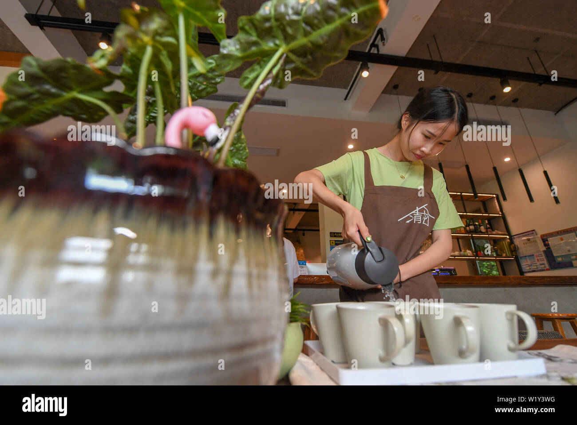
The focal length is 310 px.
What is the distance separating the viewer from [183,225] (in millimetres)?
206

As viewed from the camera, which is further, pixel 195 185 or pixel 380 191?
pixel 380 191

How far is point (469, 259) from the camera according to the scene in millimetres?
5980

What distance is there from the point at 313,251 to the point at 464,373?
979 centimetres

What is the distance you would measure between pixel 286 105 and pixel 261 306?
3.92 m

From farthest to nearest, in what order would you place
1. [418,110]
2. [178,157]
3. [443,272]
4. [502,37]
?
[443,272]
[502,37]
[418,110]
[178,157]

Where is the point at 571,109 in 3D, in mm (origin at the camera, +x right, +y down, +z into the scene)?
(4145, -1507, 4590)

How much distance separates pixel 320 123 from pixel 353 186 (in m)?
2.72

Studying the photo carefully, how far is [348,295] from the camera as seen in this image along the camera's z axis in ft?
4.26

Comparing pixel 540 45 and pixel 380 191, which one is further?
pixel 540 45

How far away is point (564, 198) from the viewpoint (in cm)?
474

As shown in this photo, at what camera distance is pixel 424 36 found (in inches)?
129

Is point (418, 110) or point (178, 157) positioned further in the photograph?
point (418, 110)

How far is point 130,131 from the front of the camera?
41 cm

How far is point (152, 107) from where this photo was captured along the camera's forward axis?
42 centimetres

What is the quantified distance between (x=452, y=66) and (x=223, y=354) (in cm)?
404

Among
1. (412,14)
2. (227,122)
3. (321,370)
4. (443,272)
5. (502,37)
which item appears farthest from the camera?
(443,272)

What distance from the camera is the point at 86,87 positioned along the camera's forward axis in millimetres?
330

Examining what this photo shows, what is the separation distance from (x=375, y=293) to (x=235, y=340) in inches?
43.6

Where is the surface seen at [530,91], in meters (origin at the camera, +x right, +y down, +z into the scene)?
(3.28, -1.63, 4.23)

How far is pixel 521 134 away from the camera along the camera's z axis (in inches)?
175

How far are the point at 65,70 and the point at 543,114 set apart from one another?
6097mm

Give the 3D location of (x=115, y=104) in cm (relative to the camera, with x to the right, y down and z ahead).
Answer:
(-21, -13, 38)
